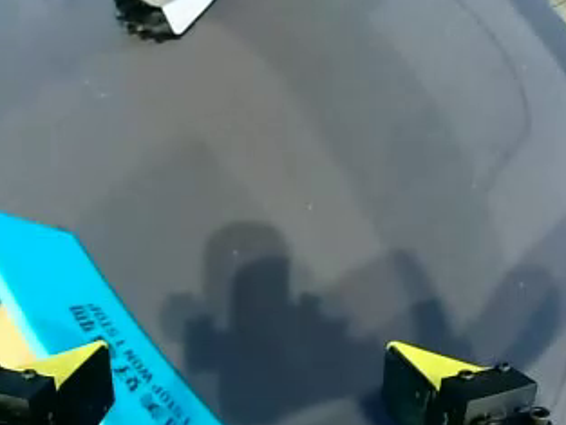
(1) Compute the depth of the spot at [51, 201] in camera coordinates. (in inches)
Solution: Approximately 12.0 in.
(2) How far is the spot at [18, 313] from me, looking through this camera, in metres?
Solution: About 0.156 m from the camera.
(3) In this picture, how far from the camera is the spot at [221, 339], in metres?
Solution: The camera is 0.294 m from the spot at [221, 339].
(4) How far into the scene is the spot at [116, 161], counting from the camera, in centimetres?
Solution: About 31.6 cm.
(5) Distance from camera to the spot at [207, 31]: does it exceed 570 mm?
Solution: no
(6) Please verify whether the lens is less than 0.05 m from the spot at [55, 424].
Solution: no
